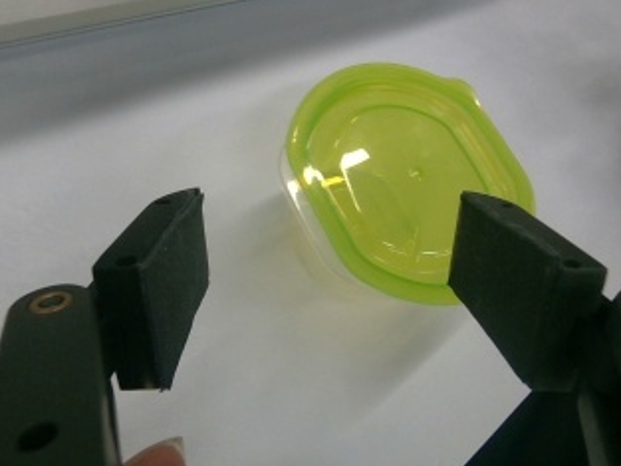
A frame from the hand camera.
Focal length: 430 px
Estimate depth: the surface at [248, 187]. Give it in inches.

Around 8.2in.

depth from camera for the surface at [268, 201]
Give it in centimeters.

Around 20.9cm.

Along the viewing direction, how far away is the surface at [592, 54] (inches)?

Around 14.8in.

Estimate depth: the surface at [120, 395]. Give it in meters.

Around 0.155m.

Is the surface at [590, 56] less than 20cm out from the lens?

No.

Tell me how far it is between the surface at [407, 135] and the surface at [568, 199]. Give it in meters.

Around 0.170m.

